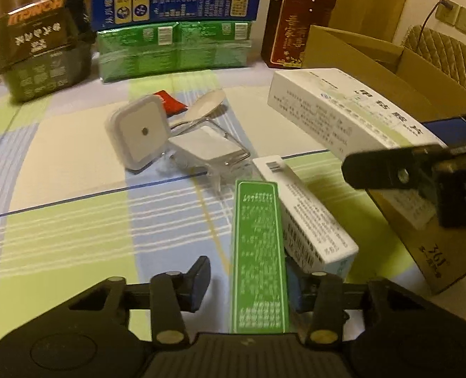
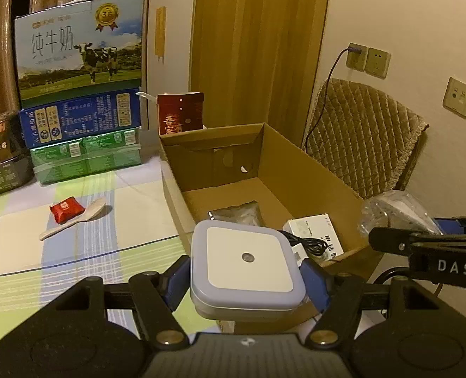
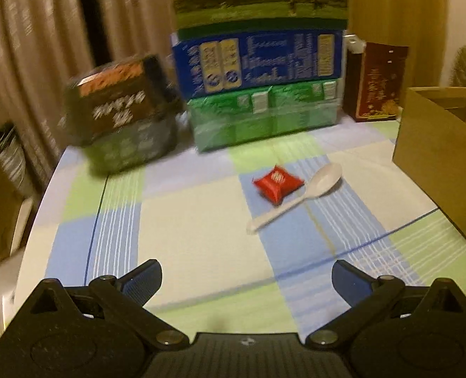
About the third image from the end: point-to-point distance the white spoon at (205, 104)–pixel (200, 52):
0.145 m
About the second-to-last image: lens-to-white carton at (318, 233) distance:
0.366 m
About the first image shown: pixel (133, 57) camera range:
0.375 m
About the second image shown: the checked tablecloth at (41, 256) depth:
0.355 m
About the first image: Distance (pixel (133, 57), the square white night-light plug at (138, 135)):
0.219 m
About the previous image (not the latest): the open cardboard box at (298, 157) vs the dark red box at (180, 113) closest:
The open cardboard box
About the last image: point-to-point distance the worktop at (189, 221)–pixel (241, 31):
0.277 m
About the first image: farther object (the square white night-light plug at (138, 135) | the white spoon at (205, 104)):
The white spoon
